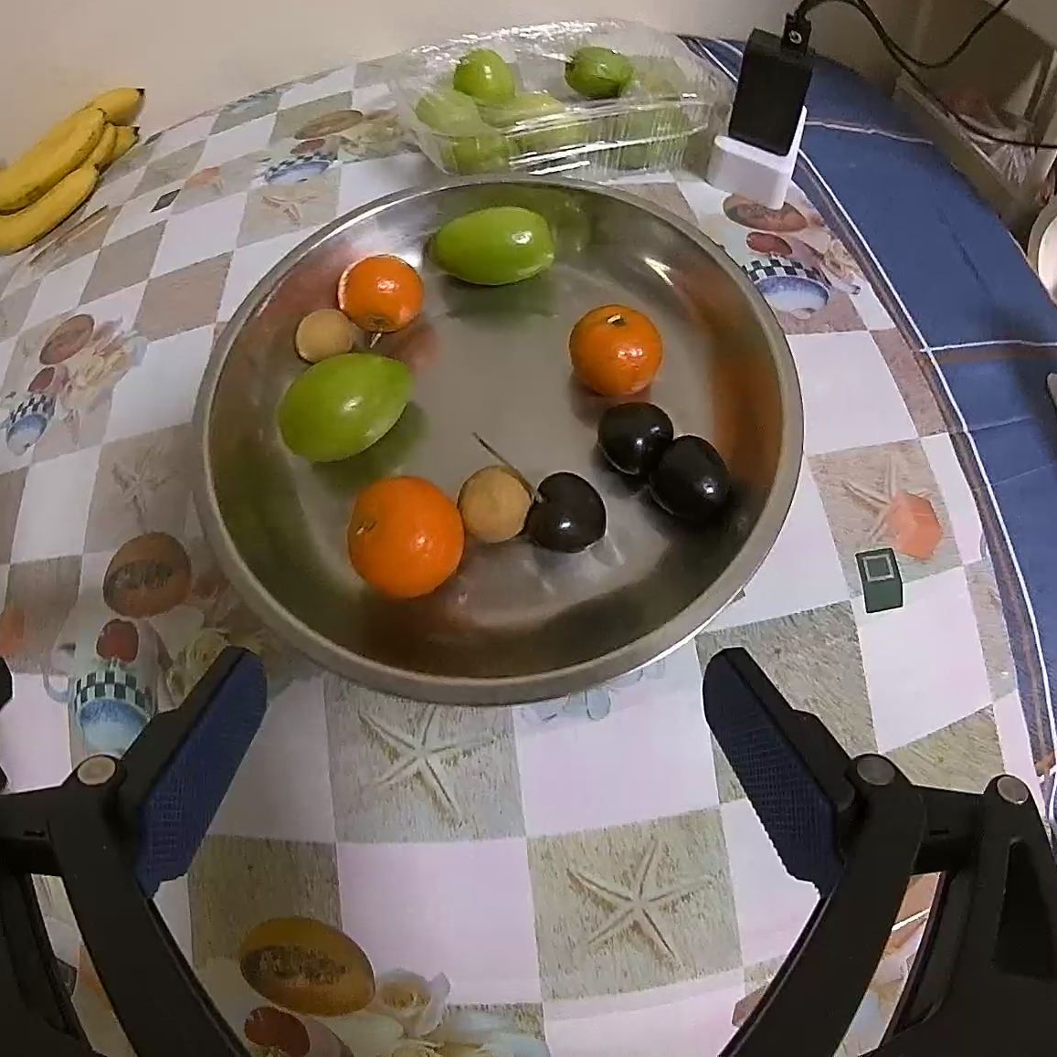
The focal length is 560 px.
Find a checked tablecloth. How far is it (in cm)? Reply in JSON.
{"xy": [428, 874], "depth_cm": 16.0}
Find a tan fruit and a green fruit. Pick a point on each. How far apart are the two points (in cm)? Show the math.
Tan fruit: at (495, 503), depth: about 19.0 cm
Green fruit: at (344, 405), depth: about 20.0 cm
Gap in the image plane: about 6.6 cm
Depth gap = 20.0 - 19.0 = 1.0 cm
Straight-line distance = sqrt(gap in the image plane^2 + depth gap^2) = sqrt(6.6^2 + 1.0^2) = 6.7 cm
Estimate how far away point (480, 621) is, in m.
0.20
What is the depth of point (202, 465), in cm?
19.7
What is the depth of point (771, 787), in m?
0.08
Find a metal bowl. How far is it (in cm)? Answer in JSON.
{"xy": [265, 600], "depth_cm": 17.2}
